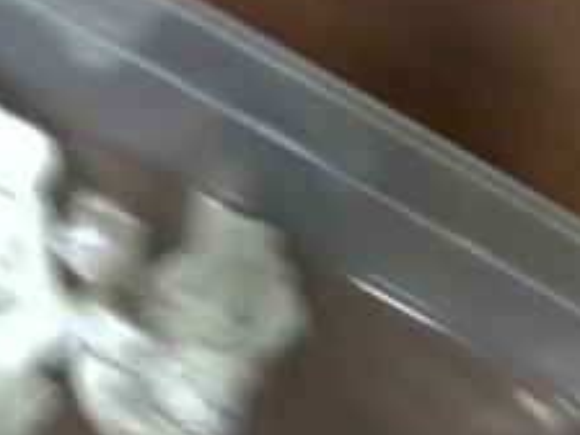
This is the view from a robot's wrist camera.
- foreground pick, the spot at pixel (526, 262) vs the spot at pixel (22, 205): the spot at pixel (526, 262)
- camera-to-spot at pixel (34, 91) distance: 0.27 m
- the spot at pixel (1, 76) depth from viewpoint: 0.27 m
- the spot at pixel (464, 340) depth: 0.28 m
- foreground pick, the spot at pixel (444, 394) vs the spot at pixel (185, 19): the spot at pixel (185, 19)
